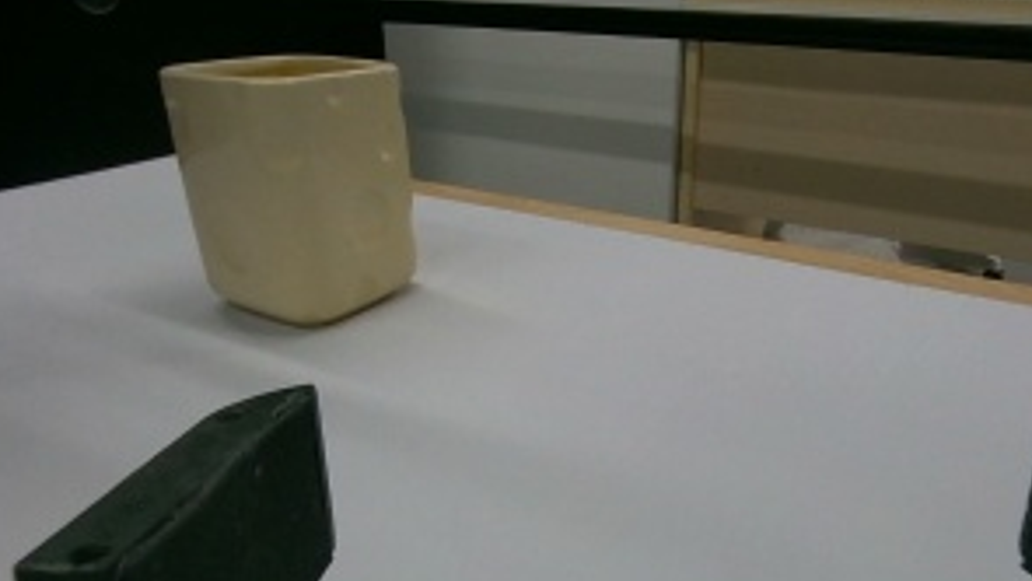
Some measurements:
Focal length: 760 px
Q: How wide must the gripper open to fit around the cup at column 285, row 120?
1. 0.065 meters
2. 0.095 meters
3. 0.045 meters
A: 2.
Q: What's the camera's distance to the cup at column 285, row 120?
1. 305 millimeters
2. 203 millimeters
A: 1.
